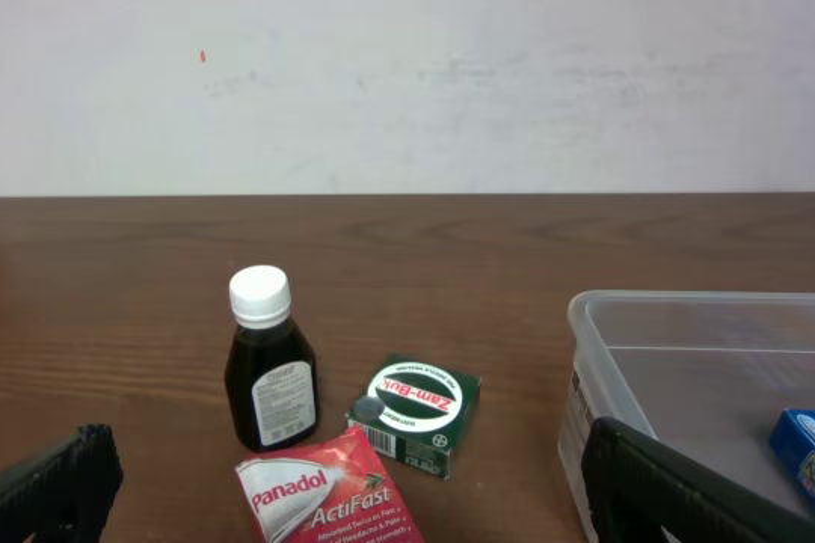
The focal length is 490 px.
1. Estimate the gripper-frame move that brings the fingertips to the red packet at (x=323, y=496). Reply in plain English.
You'd move 0.3 inches left, 4.8 inches down and 3.4 inches forward.
2. How far to the side of the end effector does the bottle at (x=272, y=368) lie? Reply in plain English.
1.4 inches left, more or less.
3. State the lateral offset of the white cap at (x=260, y=293) with respect to the gripper tips. Reply in plain English.
My estimate is 1.5 inches left.
4. What's the distance between the gripper's fingertips and the green Zam-Buk box at (x=414, y=409)? Reply in plain English.
approx 7.7 inches
5. Project the fingertip-to-blue packet at (x=793, y=439) vector onto the approach axis: how long is it? Reply in plain English.
Around 4.8 inches forward.
6. The blue packet at (x=793, y=439), left or right of the fingertips, and how much? Reply in plain English.
Approximately 9.4 inches right.
